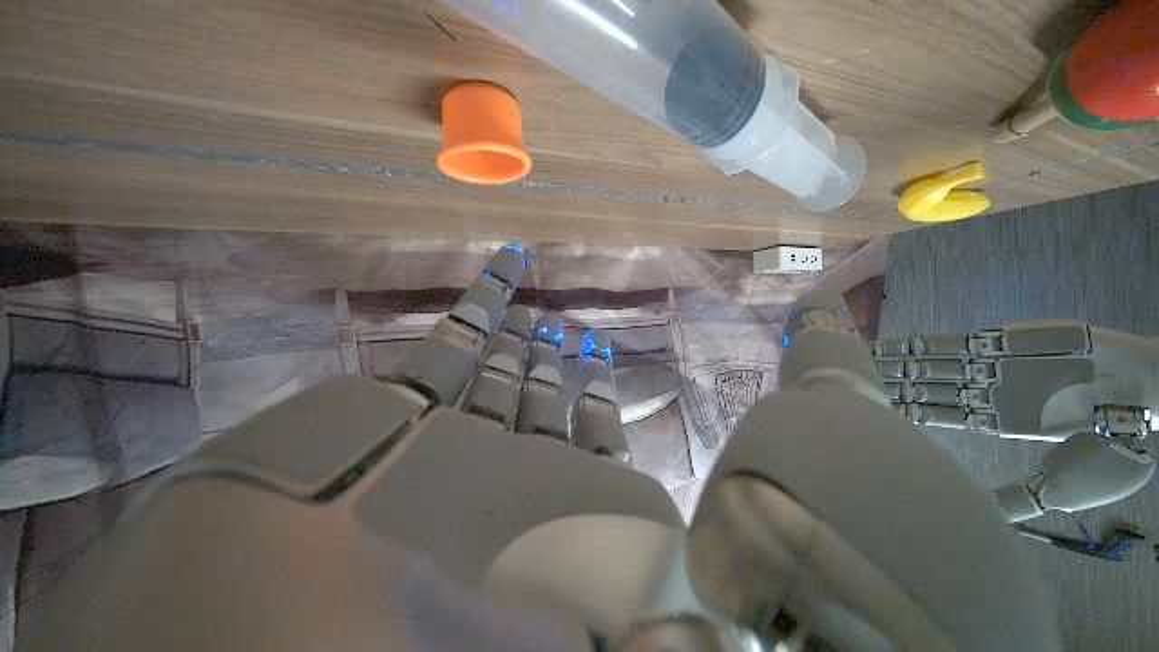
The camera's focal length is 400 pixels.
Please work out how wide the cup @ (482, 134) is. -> 4.6 centimeters
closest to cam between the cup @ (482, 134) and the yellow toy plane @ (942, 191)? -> the cup
